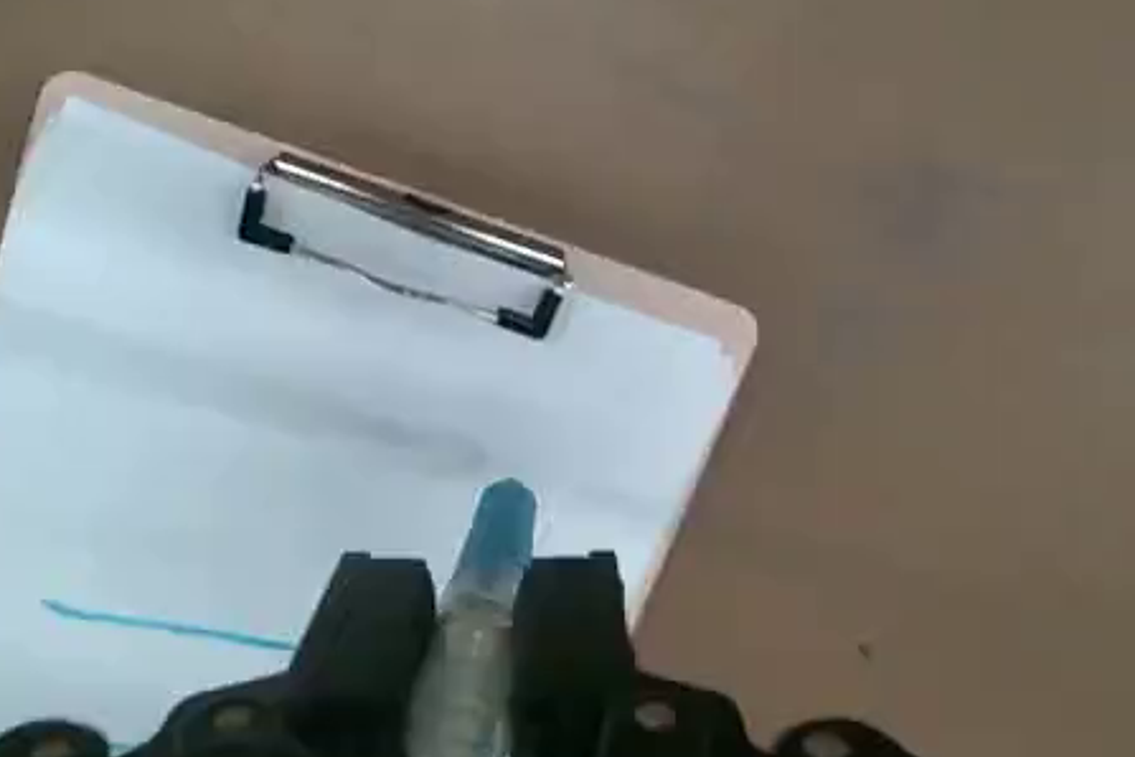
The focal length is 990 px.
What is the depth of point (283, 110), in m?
0.283
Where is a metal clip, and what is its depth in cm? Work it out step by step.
Location: (404, 240)
Endpoints: (246, 188), (567, 299)
Apparent span = sqrt((567 - 246)^2 + (299 - 188)^2) = 340 px
Actual span ≈ 9.8 cm
Distance = focal length * actual span / apparent span = 990 * 9.8 / 340 = 28.5 cm
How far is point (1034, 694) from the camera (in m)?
0.352
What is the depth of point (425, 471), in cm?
30.5
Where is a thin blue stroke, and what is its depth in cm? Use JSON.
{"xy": [166, 626], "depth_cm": 30.9}
